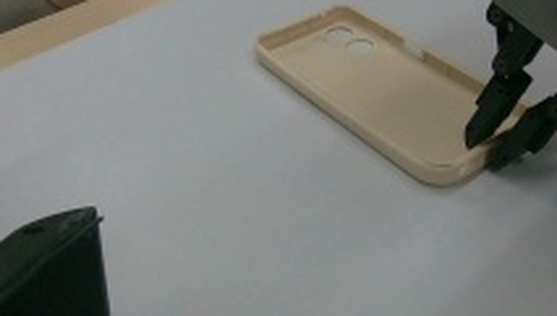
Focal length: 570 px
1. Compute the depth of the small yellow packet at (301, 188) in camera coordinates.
The camera can't see the small yellow packet from here.
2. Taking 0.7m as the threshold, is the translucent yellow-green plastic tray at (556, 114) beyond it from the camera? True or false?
I can't spot any translucent yellow-green plastic tray.
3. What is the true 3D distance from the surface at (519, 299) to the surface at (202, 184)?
Around 0.156m, point to point.
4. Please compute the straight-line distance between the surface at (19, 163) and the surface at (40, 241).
Somewhere around 0.252m.
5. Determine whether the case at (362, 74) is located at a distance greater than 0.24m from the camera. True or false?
true
